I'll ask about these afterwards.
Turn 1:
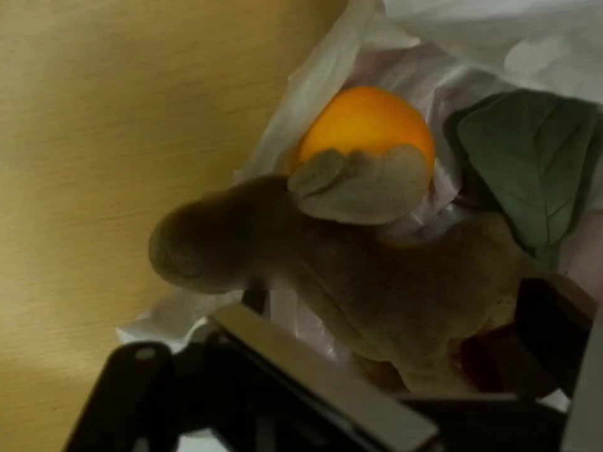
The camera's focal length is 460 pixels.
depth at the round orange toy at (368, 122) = 23cm
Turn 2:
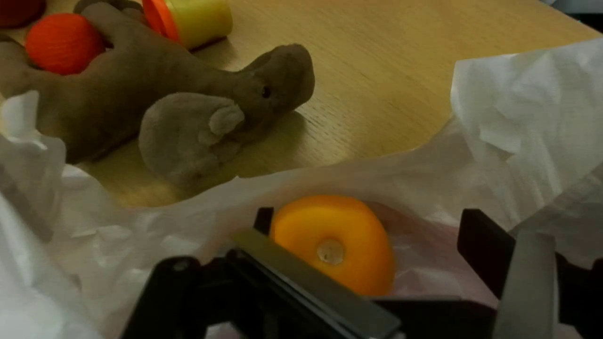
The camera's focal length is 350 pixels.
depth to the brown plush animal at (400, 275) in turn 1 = 22cm
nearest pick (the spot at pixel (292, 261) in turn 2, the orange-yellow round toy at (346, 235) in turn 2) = the spot at pixel (292, 261) in turn 2
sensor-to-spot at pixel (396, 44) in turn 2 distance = 31cm
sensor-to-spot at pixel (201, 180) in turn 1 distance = 30cm
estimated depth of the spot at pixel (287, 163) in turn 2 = 26cm
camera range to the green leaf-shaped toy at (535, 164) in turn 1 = 25cm
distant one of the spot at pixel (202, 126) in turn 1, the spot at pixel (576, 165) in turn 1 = the spot at pixel (202, 126) in turn 1
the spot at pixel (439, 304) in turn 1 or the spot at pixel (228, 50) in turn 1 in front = the spot at pixel (439, 304) in turn 1
